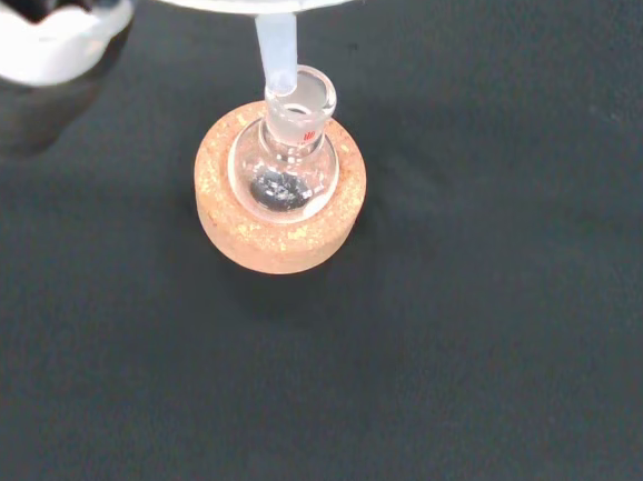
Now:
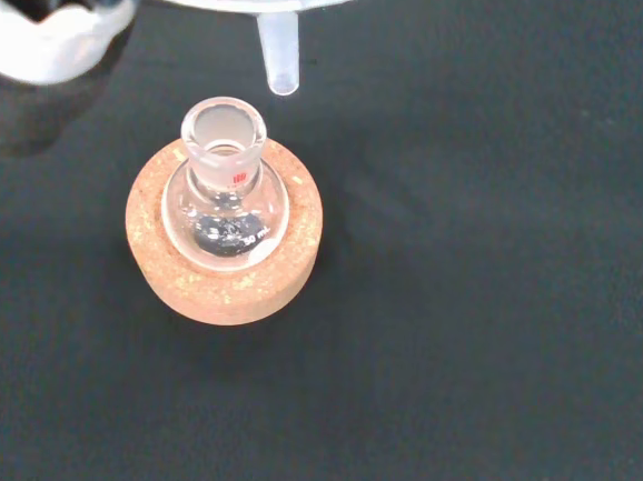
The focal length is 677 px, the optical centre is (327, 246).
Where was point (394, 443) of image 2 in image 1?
[418, 383]
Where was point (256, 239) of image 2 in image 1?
[309, 196]
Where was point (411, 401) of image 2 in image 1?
[434, 348]
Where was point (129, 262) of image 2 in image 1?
[190, 214]
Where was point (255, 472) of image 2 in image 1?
[298, 400]
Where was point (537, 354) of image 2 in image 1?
[545, 314]
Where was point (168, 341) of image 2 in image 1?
[223, 284]
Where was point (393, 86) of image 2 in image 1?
[425, 74]
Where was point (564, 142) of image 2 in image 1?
[574, 132]
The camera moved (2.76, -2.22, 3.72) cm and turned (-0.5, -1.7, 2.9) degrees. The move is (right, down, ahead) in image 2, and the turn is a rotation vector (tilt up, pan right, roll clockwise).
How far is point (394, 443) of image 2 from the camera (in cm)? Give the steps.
Same point in image 1: (418, 383)
Lens distortion: small
Without the rotation = (418, 383) rotated by (0.5, 1.7, -2.9) degrees = (445, 372)
Shift in y = 372 − 443 = -71 px
Pixels from centre = 372 − 246 = 126 px
Depth = (focal length × move down − pixels from centre × move ahead) ÷ shift = (677 × (-2.22) − 126 × 3.72) ÷ (-71) = (-1502.94 − 468.72) ÷ (-71) = -1971.66 ÷ (-71) = 27.8 cm
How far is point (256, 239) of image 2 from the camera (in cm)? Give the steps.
Same point in image 1: (309, 196)
Lens distortion: small
Without the rotation = (309, 196) rotated by (0.5, 1.7, -2.9) degrees = (326, 191)
Shift in x = 326 − 256 = 70 px
Pixels from centre = 326 − 327 = -1 px
Depth = (focal length × move right − pixels from centre × move ahead) ÷ shift = (677 × 2.76 − (-1) × 3.72) ÷ 70 = (1868.52 − (-3.72)) ÷ 70 = 1872.24 ÷ 70 = 26.7 cm
